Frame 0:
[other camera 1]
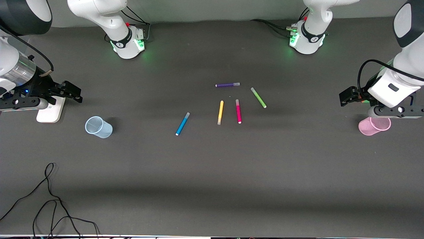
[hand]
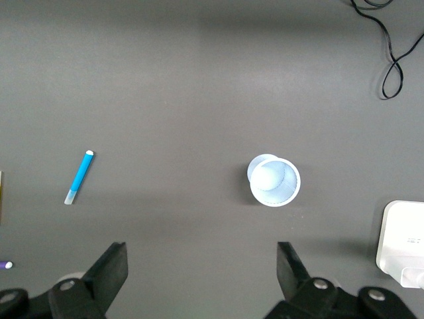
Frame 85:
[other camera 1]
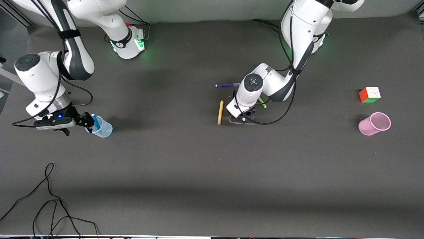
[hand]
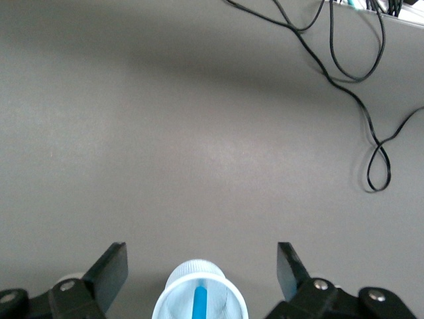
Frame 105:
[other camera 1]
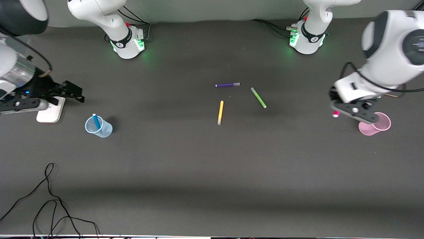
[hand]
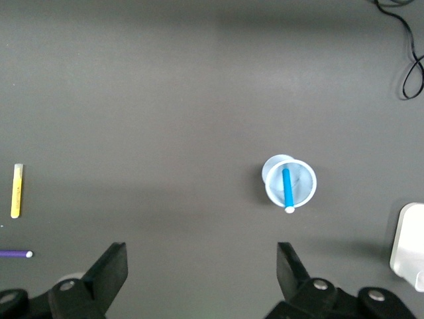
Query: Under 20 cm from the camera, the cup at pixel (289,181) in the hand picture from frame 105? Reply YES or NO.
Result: NO
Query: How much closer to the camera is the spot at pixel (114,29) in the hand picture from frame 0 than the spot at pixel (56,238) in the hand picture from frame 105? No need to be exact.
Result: 9 cm
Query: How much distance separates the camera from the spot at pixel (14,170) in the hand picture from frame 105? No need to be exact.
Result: About 59 cm
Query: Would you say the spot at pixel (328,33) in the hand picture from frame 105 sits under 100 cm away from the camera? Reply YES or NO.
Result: YES
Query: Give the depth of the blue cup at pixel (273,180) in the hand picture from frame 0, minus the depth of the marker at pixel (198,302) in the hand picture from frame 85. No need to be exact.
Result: 27 cm
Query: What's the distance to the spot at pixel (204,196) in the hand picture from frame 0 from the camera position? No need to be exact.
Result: About 56 cm
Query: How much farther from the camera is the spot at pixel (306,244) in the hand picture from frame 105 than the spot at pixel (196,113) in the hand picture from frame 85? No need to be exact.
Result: 20 cm
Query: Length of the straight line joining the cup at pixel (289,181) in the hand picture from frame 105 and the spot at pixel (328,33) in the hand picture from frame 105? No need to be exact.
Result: About 30 cm
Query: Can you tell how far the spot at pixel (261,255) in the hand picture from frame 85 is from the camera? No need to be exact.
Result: About 34 cm
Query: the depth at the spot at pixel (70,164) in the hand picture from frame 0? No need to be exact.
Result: About 56 cm
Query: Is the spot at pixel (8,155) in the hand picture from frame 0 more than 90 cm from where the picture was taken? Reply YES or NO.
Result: NO
